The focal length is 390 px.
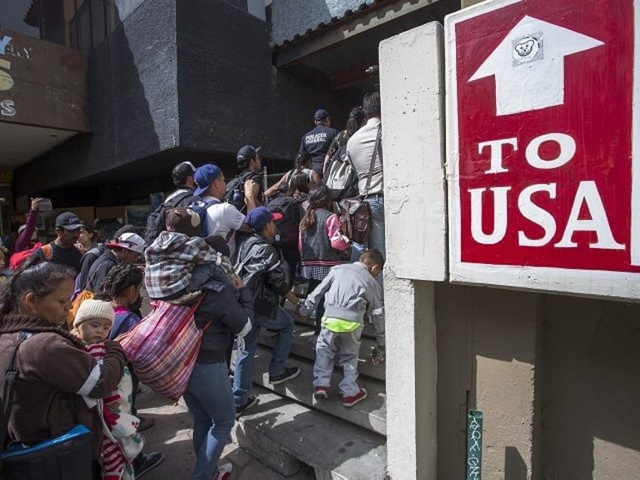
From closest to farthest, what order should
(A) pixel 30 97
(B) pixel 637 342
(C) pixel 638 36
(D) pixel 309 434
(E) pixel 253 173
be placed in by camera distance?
(C) pixel 638 36, (B) pixel 637 342, (D) pixel 309 434, (E) pixel 253 173, (A) pixel 30 97

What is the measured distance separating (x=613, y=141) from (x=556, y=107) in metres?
0.26

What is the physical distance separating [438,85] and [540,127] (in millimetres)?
547

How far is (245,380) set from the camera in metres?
3.38

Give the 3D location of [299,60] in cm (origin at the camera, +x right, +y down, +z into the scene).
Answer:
(-34, -297, 648)

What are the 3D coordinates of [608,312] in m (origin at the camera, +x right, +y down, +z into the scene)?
(1.35, 0.34, 1.83)

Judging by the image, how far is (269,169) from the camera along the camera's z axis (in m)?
7.71

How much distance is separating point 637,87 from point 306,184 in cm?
335

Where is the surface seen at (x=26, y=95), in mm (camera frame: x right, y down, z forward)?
(-5163, -2545, 6918)

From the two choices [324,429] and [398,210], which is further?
[324,429]

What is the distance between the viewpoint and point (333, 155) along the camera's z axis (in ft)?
14.6

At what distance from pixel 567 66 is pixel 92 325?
272 cm

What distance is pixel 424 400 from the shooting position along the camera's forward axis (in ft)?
7.51

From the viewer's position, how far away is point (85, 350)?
81.6 inches

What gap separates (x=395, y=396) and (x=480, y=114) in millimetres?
1627

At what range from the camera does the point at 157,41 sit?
6070 mm

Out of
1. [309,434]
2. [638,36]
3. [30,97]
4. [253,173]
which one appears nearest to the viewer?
[638,36]

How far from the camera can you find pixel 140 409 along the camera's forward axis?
4.02 meters

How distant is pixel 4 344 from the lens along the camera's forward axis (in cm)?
180

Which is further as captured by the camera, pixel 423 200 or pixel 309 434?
pixel 309 434

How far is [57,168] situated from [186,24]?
5365mm

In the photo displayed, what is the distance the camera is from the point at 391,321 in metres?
2.33

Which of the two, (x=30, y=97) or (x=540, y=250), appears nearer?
(x=540, y=250)
